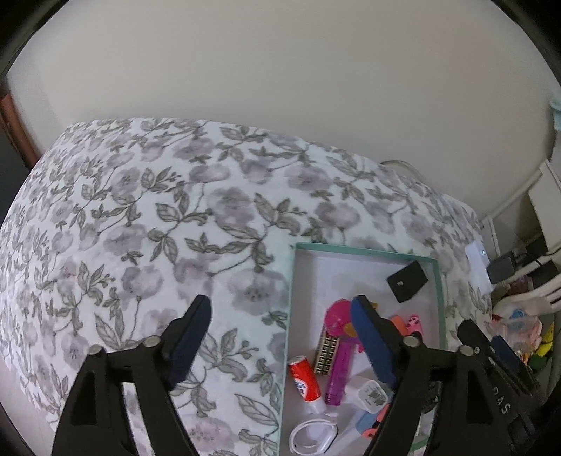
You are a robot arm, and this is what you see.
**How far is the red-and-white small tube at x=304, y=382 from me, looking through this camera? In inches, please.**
7.5

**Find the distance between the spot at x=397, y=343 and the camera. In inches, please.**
2.7

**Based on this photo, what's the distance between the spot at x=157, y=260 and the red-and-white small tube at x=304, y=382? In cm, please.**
23.3

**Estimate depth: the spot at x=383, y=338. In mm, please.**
74

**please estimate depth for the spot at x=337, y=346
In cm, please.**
21.9

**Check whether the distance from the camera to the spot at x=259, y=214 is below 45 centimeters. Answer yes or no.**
yes

